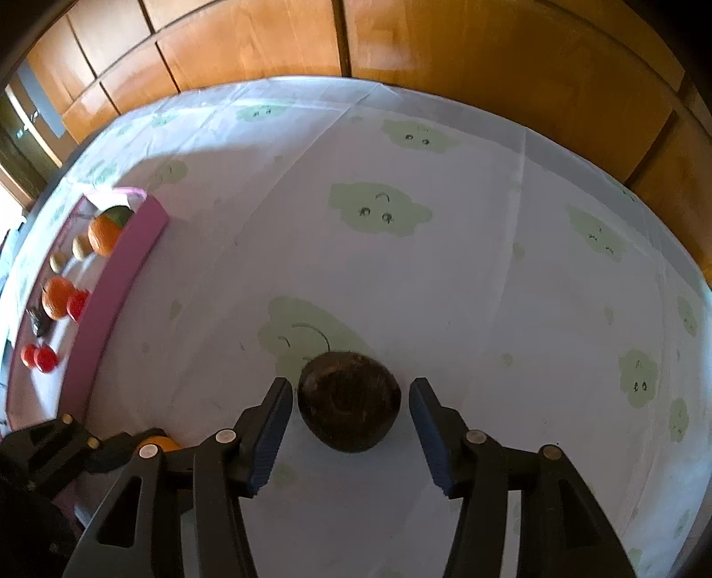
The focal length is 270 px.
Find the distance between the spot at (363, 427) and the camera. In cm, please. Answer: 10.0 cm.
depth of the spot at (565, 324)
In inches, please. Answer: 5.3 in.
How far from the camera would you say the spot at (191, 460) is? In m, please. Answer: 0.067 m.
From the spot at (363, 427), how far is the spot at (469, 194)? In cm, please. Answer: 16.5 cm.
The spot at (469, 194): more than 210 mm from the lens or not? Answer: No.
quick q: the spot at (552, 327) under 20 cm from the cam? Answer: Yes.
